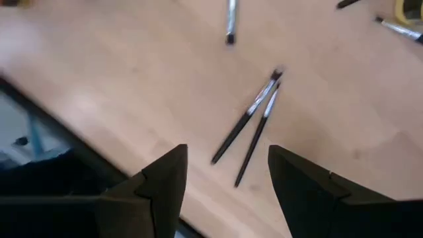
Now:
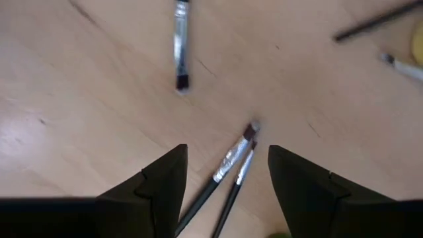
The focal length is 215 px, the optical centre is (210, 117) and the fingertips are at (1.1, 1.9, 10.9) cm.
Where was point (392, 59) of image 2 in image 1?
[381, 20]
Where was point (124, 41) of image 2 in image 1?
[194, 13]
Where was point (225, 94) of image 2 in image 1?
[259, 48]
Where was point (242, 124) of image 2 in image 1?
[269, 70]
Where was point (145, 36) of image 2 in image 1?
[208, 8]
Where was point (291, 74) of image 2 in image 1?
[306, 33]
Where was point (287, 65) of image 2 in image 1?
[303, 26]
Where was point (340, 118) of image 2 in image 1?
[341, 67]
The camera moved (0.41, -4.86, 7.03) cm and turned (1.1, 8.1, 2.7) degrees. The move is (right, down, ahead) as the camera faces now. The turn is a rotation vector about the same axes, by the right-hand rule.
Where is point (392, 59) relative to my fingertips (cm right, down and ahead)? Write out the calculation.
In image 1: (381, 20)
Lens distortion: small
With the camera's turn undone = (381, 20) rotated by (-1.1, -8.1, -2.7) degrees = (331, 27)
Disparity in x = 331 - 392 = -61 px
Pixels from centre = 331 - 210 = 121 px
Depth = (focal length × move right - pixels from centre × move ahead) / disparity = (215 × 0.41 - 121 × 7.03) / (-61) = (88.15 - 850.63) / (-61) = -762.48 / (-61) = 12.5 cm
Right of the camera = (x - centre x) × depth / focal length = (392 - 210) × 12.5 / 215 = 10.6 cm
Down from the camera = (y - centre y) × depth / focal length = (59 - 117) × 12.5 / 215 = -3.4 cm
From the fingertips = (right, down, depth) - fingertips = (10.6, -3.4, 12.5) - (1.1, 1.9, 10.9) = (9.5, -5.3, 1.6) cm
Would closing now pinch that exact spot? no
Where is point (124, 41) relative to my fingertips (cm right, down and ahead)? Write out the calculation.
In image 1: (194, 13)
Lens distortion: small
With the camera's turn undone = (194, 13) rotated by (-1.1, -8.1, -2.7) degrees = (158, 17)
Disparity in x = 158 - 124 = 34 px
Pixels from centre = 158 - 210 = -52 px
Depth = (focal length × move right - pixels from centre × move ahead) / disparity = (215 × 0.41 - (-52) × 7.03) / 34 = (88.15 - (-365.56)) / 34 = 453.71 / 34 = 13.3 cm
Right of the camera = (x - centre x) × depth / focal length = (124 - 210) × 13.3 / 215 = -5.3 cm
Down from the camera = (y - centre y) × depth / focal length = (41 - 117) × 13.3 / 215 = -4.7 cm
From the fingertips = (right, down, depth) - fingertips = (-5.3, -4.7, 13.3) - (1.1, 1.9, 10.9) = (-6.4, -6.6, 2.4) cm
Would closing now pinch that exact spot? no
